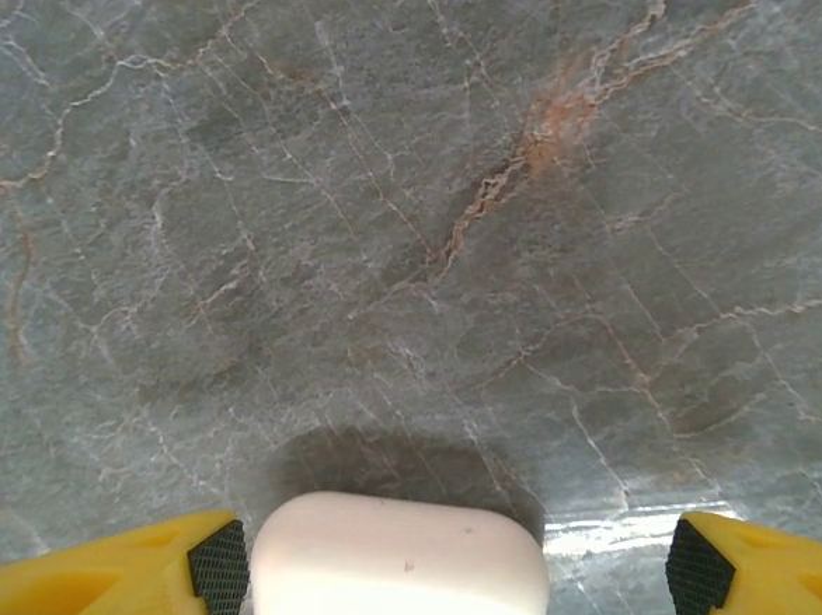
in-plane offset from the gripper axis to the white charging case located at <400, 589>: 0.010 meters left, 0.015 meters down
